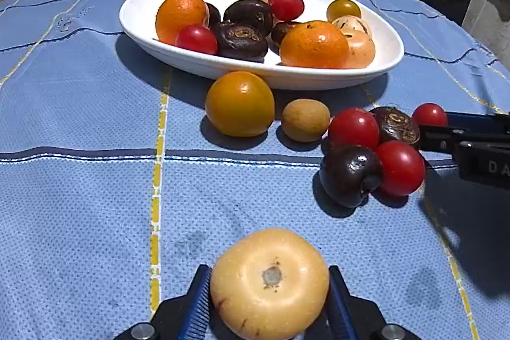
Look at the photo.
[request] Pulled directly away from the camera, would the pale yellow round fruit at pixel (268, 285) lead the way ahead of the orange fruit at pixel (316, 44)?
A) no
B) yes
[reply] A
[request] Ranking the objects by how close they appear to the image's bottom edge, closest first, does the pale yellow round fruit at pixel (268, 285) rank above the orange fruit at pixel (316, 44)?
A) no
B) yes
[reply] B
